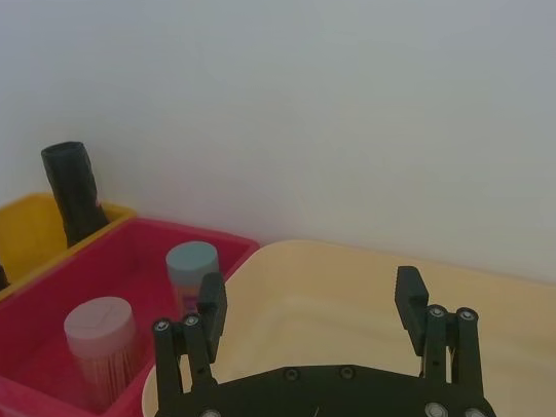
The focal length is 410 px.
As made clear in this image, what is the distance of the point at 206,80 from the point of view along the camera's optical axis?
0.411 m

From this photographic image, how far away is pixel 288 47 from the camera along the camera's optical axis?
358mm

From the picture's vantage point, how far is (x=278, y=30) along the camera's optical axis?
1.164 feet

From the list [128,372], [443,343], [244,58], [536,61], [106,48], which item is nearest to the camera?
[443,343]

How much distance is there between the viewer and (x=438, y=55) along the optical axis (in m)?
0.304

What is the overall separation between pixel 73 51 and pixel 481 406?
51.7 cm

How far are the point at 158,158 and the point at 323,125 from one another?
0.699ft

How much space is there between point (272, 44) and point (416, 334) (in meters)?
0.296

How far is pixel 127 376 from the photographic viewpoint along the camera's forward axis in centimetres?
32.8

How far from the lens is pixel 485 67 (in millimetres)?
293

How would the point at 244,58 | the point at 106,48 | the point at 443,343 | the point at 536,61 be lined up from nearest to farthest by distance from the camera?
the point at 443,343
the point at 536,61
the point at 244,58
the point at 106,48

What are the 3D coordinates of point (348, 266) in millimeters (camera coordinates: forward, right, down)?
(415, 73, 60)

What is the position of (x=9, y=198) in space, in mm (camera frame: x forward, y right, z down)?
(635, -414, -15)

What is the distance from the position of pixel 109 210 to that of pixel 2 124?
0.206 m

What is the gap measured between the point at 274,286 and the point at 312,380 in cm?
32.9

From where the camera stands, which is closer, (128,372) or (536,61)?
(536,61)

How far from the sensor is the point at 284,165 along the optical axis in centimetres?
41.5

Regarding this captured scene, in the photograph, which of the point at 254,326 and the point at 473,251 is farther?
the point at 254,326

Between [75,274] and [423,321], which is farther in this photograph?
[75,274]

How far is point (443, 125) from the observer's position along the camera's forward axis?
326 millimetres

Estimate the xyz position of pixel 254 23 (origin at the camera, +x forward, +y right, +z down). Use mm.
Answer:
(362, -21, -167)

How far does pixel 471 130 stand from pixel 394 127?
62mm

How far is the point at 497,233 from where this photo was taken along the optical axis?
1.130 feet
